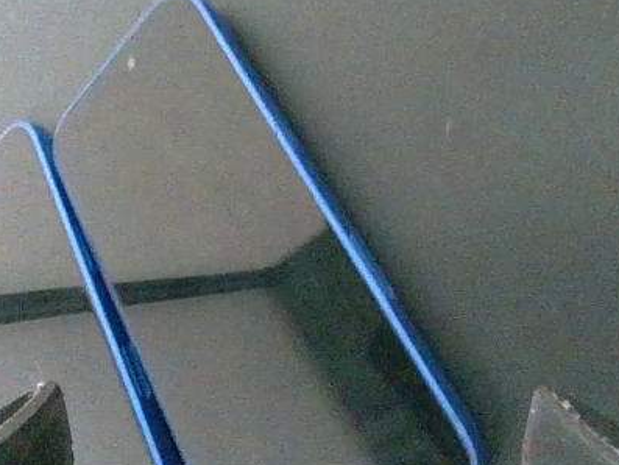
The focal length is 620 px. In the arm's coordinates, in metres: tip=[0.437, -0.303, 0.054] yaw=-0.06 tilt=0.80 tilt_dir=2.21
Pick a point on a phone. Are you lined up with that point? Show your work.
Phone: at (328, 437)
Where the gripper would land if lowered straight down: (407, 393)
Gap right in the picture ≈ -0.020 m
Gap up in the picture ≈ -0.012 m
Picture right, in the arm's axes = (cos(yaw), sin(yaw)) = (cos(-0.06), sin(-0.06)) = (0.998, -0.060)
Picture up, in the arm's axes = (-sin(yaw), cos(yaw)) = (0.060, 0.998)
Move = gap right × picture right + gap up × picture up = -0.020 × (0.998, -0.060) + (-0.012) × (0.060, 0.998) = (-0.021, -0.011) m
Goal = tip + move = (0.437, -0.303) + (-0.021, -0.011) = (0.416, -0.314) m
Distance to move = √((-0.021)² + (-0.011)²) = 0.024 m
Lined up (within 0.02 m)? 0.024 ≥ 0.02, so no
